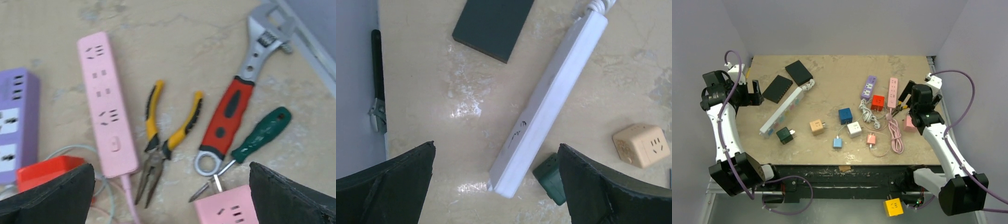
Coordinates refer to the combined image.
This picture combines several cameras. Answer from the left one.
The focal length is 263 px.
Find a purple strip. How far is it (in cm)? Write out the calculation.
Location: (10, 125)
Edges: (8, 183), (21, 68)
Span in pixels = √((21 - 8)² + (183 - 68)²) = 116 px
Real span ≈ 15.8 cm
Distance from the camera = focal length × real span / span in pixels = 263 × 15.8 / 116 = 35.8 cm
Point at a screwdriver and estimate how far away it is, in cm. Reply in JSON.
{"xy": [260, 134], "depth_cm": 30.7}
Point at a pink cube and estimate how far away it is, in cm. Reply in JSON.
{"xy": [230, 218], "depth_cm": 25.1}
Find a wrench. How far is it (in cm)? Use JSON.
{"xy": [241, 92], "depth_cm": 33.0}
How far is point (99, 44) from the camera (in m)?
0.359
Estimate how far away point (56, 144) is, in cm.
35.8
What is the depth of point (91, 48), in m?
0.359
